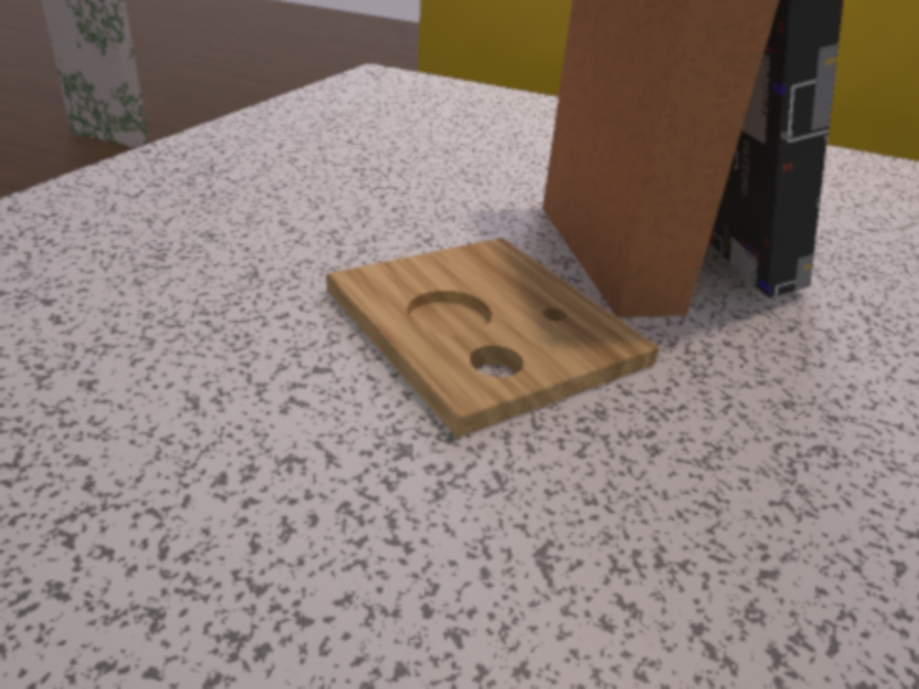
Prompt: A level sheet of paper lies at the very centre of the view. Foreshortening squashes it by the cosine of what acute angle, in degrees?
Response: 56°

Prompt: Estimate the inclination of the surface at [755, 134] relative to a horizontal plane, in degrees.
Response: 74°

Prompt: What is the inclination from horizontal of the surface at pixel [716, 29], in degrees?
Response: 90°

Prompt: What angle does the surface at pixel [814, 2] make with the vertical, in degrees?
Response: 0°

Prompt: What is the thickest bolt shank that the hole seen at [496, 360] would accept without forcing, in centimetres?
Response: 2 cm

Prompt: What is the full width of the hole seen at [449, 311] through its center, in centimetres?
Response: 3 cm

